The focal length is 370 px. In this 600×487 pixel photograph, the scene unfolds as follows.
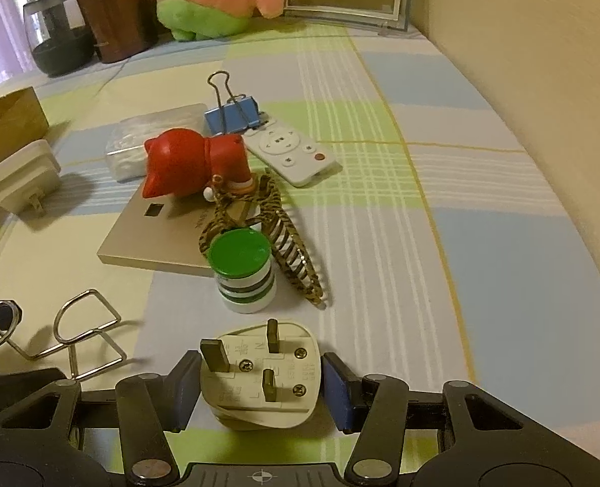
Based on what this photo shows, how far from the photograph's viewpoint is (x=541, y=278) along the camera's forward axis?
196 mm

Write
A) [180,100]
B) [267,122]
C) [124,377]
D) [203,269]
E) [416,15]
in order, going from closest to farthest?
[124,377], [203,269], [267,122], [180,100], [416,15]

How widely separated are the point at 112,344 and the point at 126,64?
489mm

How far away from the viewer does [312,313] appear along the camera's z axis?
19.0 cm

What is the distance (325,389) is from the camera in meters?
0.121

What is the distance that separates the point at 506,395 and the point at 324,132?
23.7cm

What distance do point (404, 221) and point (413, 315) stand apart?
0.225 feet

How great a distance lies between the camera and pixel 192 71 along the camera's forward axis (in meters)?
0.430

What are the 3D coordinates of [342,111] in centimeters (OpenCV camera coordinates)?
(4.0, -12.0, 32.8)

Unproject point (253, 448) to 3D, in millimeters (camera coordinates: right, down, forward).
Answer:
(-19, 88, 144)

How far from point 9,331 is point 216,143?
0.167 metres

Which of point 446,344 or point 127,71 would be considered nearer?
point 446,344

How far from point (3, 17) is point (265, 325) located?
1902mm

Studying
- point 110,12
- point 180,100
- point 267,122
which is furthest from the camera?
point 110,12

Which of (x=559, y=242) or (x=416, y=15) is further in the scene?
(x=416, y=15)

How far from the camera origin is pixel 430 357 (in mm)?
169

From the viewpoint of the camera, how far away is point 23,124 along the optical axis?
328 mm

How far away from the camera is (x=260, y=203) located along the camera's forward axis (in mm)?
210

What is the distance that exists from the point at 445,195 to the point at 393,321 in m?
0.110

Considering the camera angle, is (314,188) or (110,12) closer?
(314,188)

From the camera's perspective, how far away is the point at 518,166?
26.8cm

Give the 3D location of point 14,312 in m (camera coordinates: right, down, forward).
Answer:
(-0.154, 0.035, 0.159)

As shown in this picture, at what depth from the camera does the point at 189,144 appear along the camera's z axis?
22.2 centimetres
